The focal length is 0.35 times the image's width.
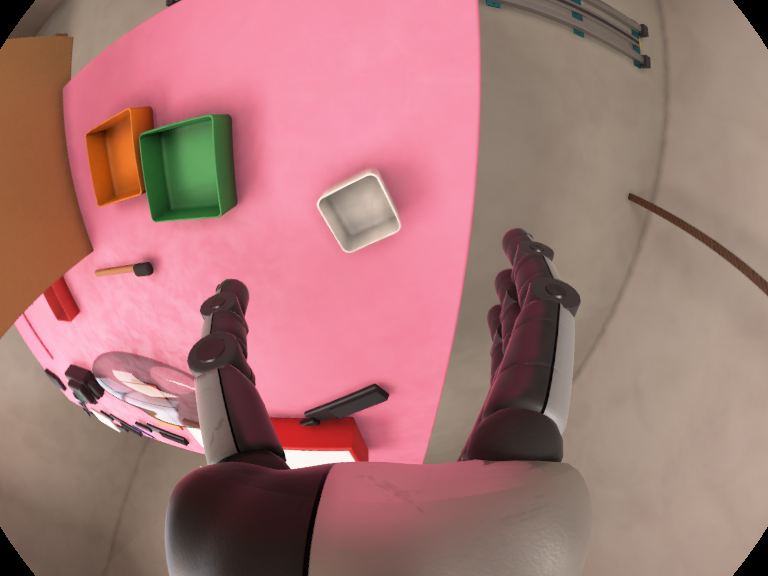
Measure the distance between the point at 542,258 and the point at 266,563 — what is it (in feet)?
0.366

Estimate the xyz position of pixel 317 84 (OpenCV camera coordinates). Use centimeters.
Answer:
(-7.8, -24.0, 25.3)

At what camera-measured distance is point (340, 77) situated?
0.250 m

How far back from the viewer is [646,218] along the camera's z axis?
108.7 centimetres

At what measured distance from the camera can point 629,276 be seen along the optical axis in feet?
4.255

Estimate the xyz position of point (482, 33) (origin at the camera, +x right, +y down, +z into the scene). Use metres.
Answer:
(0.382, -0.987, 0.678)

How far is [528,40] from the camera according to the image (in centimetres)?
66.9

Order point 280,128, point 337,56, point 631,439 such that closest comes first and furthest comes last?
point 337,56 → point 280,128 → point 631,439

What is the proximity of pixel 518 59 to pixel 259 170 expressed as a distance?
1.123 metres

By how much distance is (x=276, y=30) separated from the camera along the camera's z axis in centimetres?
20.5

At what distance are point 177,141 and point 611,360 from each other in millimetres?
2391

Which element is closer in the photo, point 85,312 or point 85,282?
point 85,282

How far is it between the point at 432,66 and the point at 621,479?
244.0 cm

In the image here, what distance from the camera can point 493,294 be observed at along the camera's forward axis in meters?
1.352

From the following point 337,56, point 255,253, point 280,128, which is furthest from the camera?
point 255,253

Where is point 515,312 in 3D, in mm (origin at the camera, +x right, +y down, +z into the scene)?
(54, 10, 102)

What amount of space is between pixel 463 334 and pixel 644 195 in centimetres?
143.1

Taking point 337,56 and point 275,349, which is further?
point 275,349

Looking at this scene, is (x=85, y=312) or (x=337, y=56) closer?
(x=337, y=56)

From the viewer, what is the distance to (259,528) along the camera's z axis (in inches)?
0.87

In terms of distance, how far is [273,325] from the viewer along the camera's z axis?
1.471 feet

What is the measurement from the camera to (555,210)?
1095 millimetres

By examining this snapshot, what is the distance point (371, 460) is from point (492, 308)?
0.865 metres
